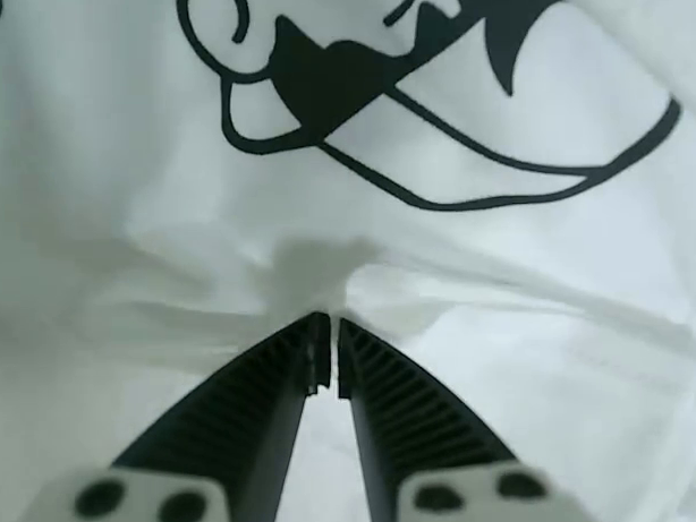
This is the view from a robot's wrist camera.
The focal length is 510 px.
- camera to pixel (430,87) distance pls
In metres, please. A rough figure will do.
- 0.13 m
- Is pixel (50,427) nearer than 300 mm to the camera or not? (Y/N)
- Y
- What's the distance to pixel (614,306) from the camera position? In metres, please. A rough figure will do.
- 0.15 m
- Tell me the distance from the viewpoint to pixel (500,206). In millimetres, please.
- 137 mm
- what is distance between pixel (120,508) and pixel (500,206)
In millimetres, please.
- 109 mm
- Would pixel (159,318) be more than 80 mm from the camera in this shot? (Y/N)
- Y
